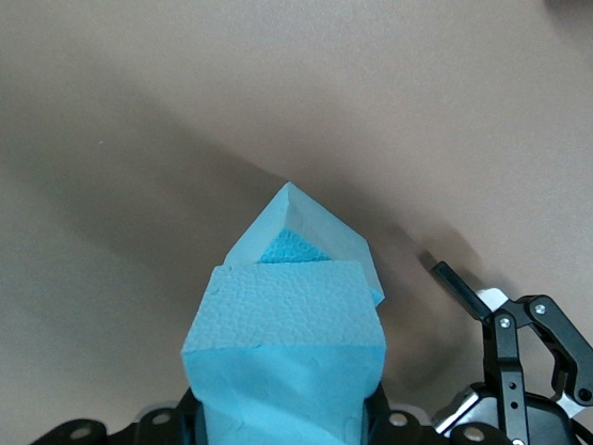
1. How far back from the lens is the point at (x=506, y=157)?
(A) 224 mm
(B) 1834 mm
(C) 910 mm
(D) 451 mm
(A) 224 mm
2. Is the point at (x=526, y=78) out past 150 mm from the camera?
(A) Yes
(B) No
(A) Yes
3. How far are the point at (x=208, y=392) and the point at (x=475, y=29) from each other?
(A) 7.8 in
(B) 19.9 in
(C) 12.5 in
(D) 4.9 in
(A) 7.8 in
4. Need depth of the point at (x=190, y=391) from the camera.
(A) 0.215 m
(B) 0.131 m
(B) 0.131 m
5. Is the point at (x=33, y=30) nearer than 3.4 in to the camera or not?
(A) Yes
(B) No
(B) No
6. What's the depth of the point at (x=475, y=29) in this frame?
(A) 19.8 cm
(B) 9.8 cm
(A) 19.8 cm
